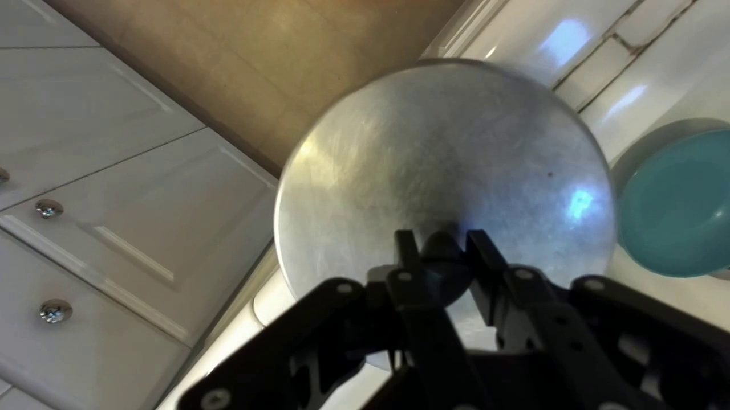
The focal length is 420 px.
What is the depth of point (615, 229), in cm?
17.5
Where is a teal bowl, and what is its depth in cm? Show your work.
Pixel: (675, 192)
Edge pixels: (674, 142), (674, 276)
Size in pixels = 276 − 142 = 134 px
Real size ≈ 12.7 cm
Depth = focal length × real size ÷ size in pixels = 420 × 12.7 ÷ 134 = 39.8 cm
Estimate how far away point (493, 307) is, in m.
0.137
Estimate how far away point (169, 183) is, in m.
0.785
